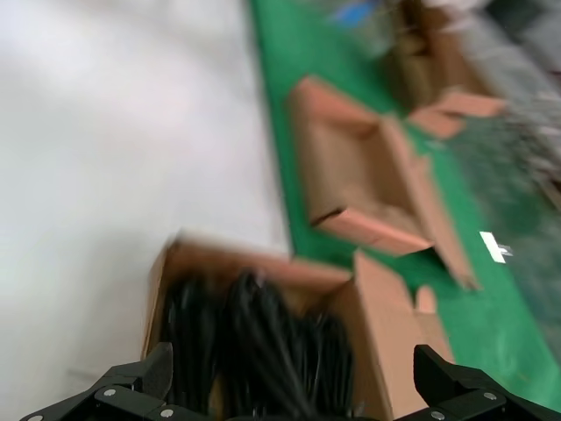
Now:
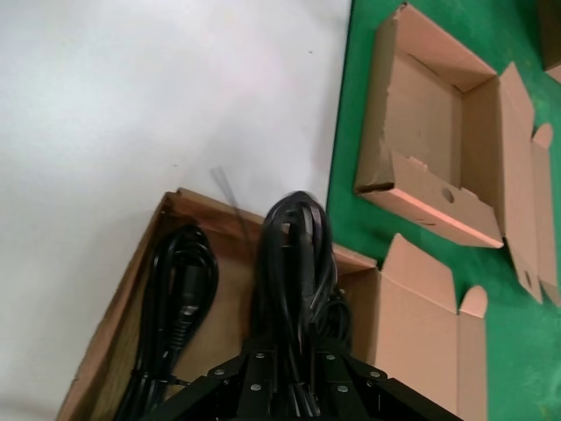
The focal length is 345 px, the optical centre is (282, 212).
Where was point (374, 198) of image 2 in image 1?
[328, 226]
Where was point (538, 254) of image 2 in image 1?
[453, 253]
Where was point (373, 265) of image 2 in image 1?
[348, 279]
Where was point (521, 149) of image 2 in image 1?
[415, 174]
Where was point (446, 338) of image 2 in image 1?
[417, 334]
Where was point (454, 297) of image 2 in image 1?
[410, 299]
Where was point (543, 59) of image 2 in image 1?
[402, 111]
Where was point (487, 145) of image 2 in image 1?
[393, 173]
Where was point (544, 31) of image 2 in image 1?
[396, 92]
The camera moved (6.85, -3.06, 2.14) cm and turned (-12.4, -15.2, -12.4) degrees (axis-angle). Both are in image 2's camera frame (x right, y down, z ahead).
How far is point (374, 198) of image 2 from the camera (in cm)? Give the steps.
Same point in image 1: (328, 226)
Lens distortion: small
Without the rotation = (328, 226) rotated by (12.4, 15.2, 12.4) degrees = (432, 170)
Parallax in x = 432 - 374 = 58 px
Pixels from centre = 432 - 282 = 150 px
Depth = (focal length * move right - pixels from centre * move ahead) / parallax = (345 * 6.85 - 150 * 2.14) / 58 = (2363.25 - 321) / 58 = 2042.25 / 58 = 35.2 cm
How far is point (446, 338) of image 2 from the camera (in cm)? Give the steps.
Same point in image 1: (417, 334)
Lens distortion: small
Without the rotation = (417, 334) rotated by (12.4, 15.2, 12.4) degrees = (498, 304)
Parallax in x = 498 - 446 = 52 px
Pixels from centre = 498 - 282 = 216 px
Depth = (focal length * move right - pixels from centre * move ahead) / parallax = (345 * 6.85 - 216 * 2.14) / 52 = (2363.25 - 462.24) / 52 = 1901.01 / 52 = 36.6 cm
